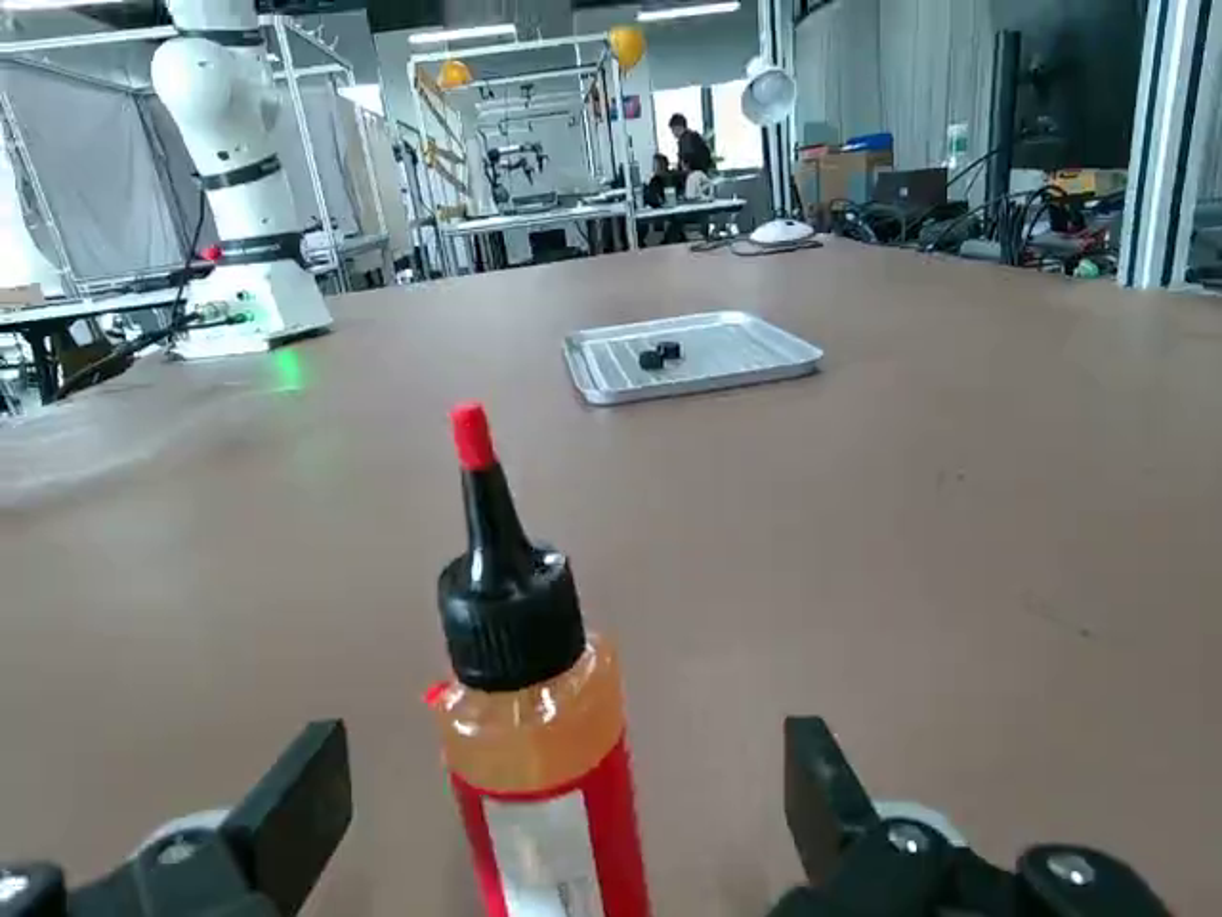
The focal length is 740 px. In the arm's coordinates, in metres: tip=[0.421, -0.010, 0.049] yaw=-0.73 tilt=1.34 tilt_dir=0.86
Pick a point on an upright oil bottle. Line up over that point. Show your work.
Upright oil bottle: pixel (529, 734)
Going straight down, the gripper lands at: (604, 907)
Gap right in the picture ≈ -0.001 m
Gap up in the picture ≈ -0.036 m (measured parallel to the ground, though from here the point appears above the landing spot)
Picture right, in the arm's axes = (cos(yaw), sin(yaw)) = (cos(-0.73), sin(-0.73)) = (0.745, -0.667)
Picture up, in the arm's axes = (-sin(yaw), cos(yaw)) = (0.667, 0.745)
Move = gap right × picture right + gap up × picture up = -0.001 × (0.745, -0.667) + (-0.036) × (0.667, 0.745) = (-0.025, -0.026) m
Goal = tip + move = (0.421, -0.010) + (-0.025, -0.026) = (0.396, -0.036) m
Length of the move = √((-0.025)² + (-0.026)²) = 0.036 m
Lined up to begin with (within 0.02 m)? 0.036 ≥ 0.02, so no
